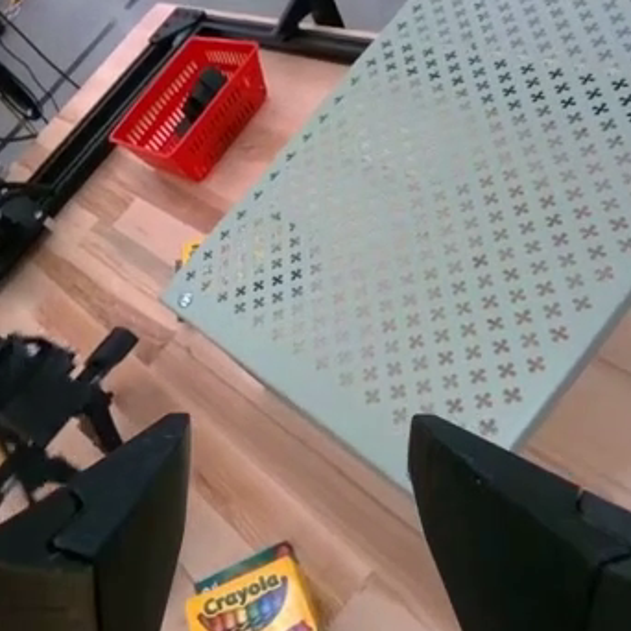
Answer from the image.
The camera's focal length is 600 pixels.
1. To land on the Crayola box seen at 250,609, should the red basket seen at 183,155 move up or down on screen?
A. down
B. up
A. down
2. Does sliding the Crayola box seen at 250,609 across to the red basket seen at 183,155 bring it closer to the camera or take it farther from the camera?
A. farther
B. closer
A. farther
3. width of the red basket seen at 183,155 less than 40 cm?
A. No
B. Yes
B. Yes
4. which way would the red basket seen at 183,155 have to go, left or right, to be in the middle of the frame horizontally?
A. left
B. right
B. right
